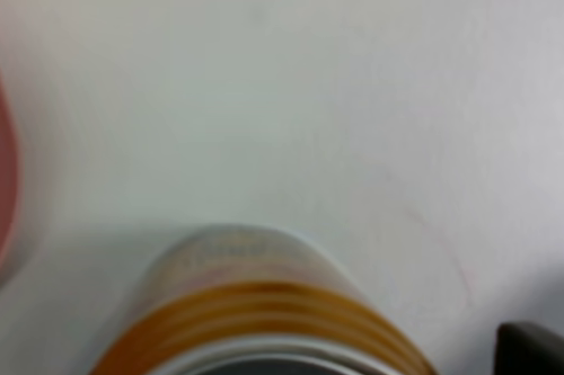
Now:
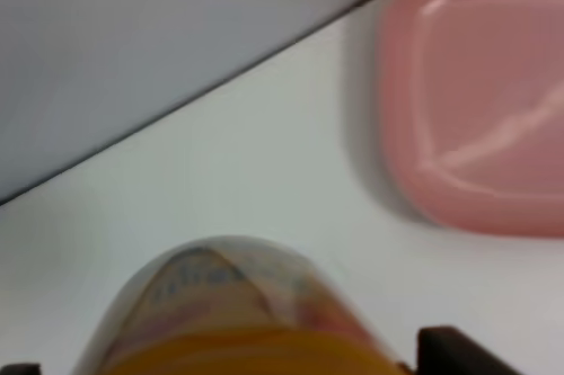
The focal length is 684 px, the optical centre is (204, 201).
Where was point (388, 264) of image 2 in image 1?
out of view
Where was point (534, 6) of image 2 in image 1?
out of view
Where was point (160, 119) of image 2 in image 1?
out of view
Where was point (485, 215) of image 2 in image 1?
out of view
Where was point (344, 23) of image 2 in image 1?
out of view
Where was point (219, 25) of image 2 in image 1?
out of view
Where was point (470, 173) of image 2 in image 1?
out of view
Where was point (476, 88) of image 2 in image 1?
out of view
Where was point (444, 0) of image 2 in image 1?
out of view
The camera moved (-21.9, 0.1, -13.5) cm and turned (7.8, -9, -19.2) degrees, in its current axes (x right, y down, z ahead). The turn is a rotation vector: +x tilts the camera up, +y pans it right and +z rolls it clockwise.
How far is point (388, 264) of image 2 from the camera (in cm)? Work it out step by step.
Same point in image 1: out of view, so can't triangulate
Depth by eye ≈ 29.7 cm
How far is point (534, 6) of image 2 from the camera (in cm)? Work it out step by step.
Same point in image 1: out of view, so can't triangulate
Depth by eye ≈ 31.0 cm
